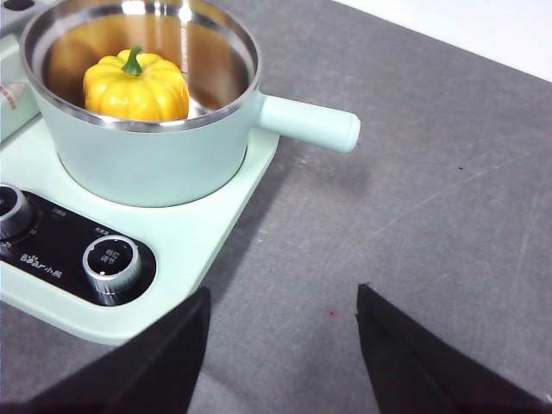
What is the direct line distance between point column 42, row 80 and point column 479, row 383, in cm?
Best guess: 29.4 cm.
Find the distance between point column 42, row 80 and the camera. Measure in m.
It's 0.258 m away.
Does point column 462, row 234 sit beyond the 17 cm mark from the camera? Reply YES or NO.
YES
